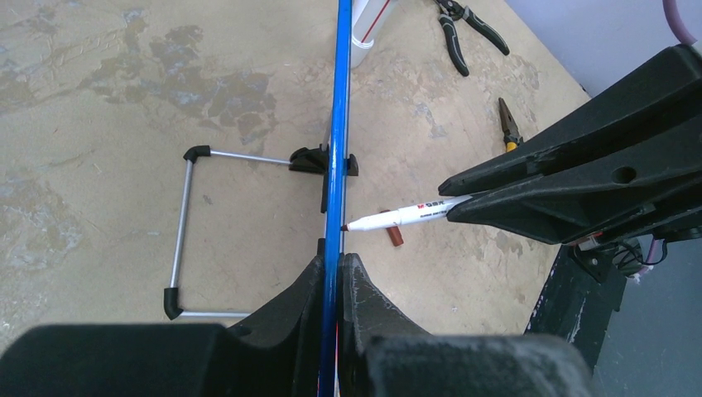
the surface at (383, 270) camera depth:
384 millimeters
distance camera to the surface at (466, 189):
201 millimeters
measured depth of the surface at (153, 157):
323 millimeters
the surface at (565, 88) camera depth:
641 millimeters
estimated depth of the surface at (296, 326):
76 millimeters
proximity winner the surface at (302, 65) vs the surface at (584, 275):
the surface at (302, 65)
